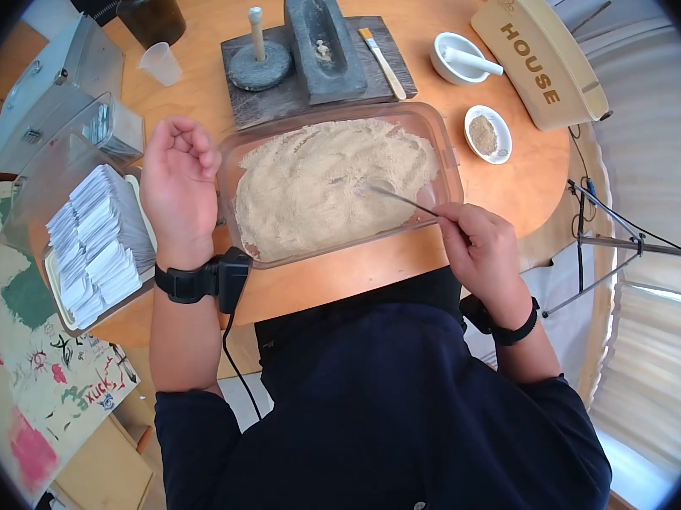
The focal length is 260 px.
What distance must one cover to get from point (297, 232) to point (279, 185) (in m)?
0.060

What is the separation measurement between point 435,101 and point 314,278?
1.026 ft

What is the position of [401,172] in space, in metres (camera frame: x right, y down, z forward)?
(0.078, -0.105, 0.317)

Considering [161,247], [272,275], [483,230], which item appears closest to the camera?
[161,247]

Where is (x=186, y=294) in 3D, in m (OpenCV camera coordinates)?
(-0.149, 0.038, 0.220)

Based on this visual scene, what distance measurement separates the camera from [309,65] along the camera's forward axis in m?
0.209

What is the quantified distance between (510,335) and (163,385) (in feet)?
1.409

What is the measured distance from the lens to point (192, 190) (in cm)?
20.7

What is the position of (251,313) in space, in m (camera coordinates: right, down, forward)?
(-0.112, 0.074, 0.312)

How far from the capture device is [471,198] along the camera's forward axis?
0.346m

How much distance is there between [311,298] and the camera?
0.327 metres

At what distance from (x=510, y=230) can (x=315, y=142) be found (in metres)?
0.245

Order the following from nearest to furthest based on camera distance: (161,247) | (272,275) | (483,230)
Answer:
(161,247)
(483,230)
(272,275)

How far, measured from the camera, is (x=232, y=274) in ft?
0.791

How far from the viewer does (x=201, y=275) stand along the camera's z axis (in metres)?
0.230

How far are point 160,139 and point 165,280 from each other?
0.131 m

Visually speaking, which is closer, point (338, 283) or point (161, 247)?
point (161, 247)

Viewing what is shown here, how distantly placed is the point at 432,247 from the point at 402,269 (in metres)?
0.055

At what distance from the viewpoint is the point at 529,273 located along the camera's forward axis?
3.875 ft

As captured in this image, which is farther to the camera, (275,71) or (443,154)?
(443,154)

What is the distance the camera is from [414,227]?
1.109ft

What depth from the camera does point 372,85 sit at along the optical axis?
0.269 metres
